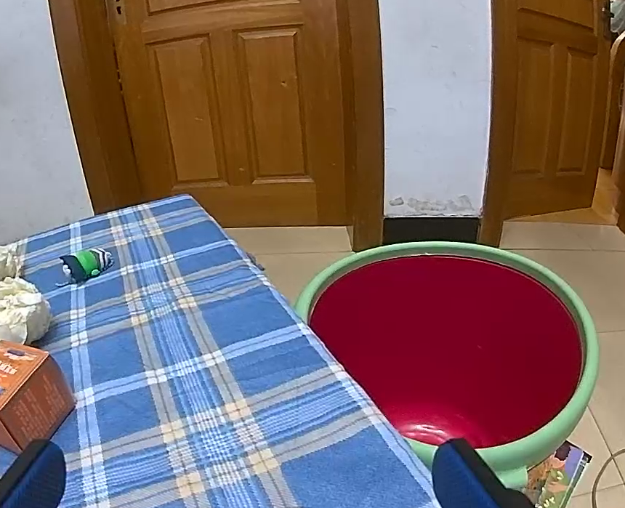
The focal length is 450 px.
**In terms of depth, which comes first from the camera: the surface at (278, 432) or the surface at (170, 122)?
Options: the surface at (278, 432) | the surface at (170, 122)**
the surface at (278, 432)

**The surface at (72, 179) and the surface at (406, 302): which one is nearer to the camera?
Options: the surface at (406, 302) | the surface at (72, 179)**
the surface at (406, 302)

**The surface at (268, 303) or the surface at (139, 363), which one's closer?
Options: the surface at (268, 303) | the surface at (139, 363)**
the surface at (139, 363)

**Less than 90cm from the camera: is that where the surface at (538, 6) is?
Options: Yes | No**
No

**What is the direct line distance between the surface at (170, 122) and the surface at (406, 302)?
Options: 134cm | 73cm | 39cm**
134cm

